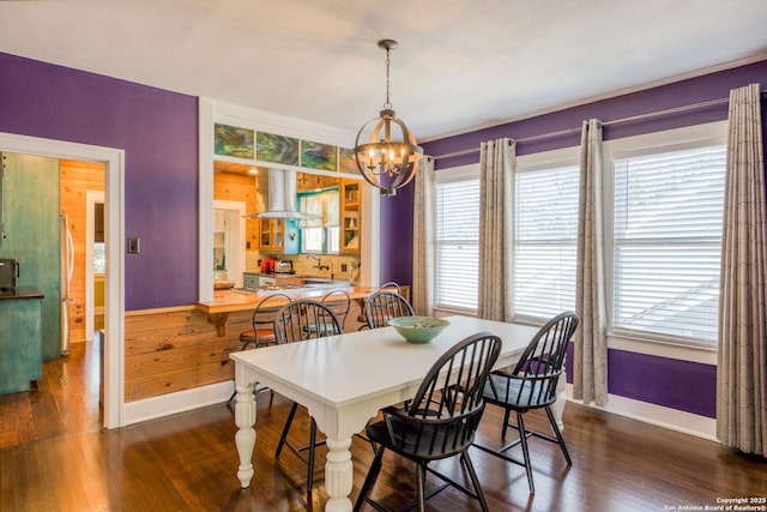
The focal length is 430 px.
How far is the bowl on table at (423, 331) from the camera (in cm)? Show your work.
Edges: (389, 322), (448, 324)
Actual size: about 35.7 cm
Size in the image = sqrt((448 - 389)^2 + (324 - 322)^2) = 59 px
Distance from the camera = focal length * actual size / size in the image = 430 * 35.7 / 59 = 260.2 cm
